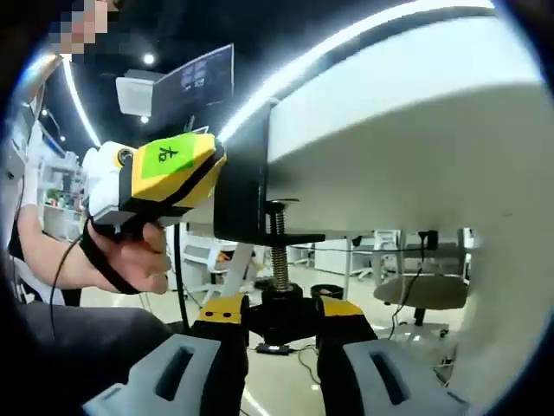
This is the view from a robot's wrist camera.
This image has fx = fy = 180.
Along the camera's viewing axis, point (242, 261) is 592 mm out.
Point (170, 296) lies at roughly 1305 mm from the camera.
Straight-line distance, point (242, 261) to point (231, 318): 546 mm.
